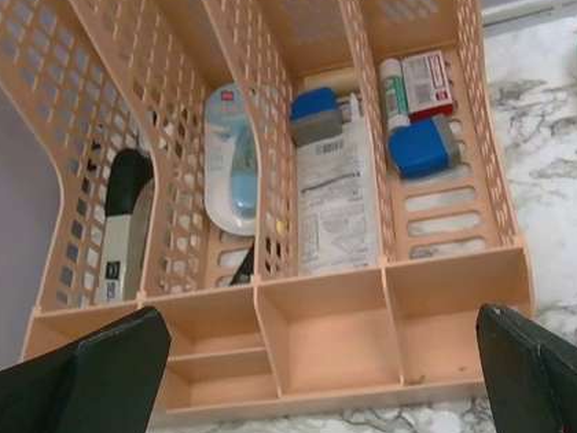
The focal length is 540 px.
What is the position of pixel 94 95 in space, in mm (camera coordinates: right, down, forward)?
(-169, -105, 498)

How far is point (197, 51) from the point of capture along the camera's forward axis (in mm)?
505

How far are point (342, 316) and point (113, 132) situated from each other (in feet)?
0.924

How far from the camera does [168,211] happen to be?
424 mm

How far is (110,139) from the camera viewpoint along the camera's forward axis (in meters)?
0.505

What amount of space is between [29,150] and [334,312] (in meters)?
0.326

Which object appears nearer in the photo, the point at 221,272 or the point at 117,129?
the point at 221,272

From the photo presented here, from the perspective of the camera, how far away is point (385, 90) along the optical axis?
480 mm

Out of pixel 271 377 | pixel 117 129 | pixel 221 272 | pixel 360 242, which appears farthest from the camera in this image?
pixel 117 129

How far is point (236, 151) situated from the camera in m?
0.479

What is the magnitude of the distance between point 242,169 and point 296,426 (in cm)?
21.3

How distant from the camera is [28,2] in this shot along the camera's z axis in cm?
43.3

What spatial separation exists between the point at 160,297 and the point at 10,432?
27.6 cm

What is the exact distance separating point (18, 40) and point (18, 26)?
12mm

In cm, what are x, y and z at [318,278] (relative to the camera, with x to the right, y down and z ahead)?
(1.8, 3.8, 32.7)

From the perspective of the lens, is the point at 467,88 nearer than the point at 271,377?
No

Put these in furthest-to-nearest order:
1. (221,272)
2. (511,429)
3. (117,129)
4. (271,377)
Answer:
(117,129)
(221,272)
(271,377)
(511,429)

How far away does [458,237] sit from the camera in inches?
15.79

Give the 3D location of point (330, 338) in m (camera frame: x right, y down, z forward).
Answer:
(0.029, 0.085, 0.369)

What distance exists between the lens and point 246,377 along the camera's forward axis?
15.27 inches

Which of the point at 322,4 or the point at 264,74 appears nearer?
the point at 264,74

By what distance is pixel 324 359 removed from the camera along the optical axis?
0.363 meters

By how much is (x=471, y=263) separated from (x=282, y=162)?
0.634 feet
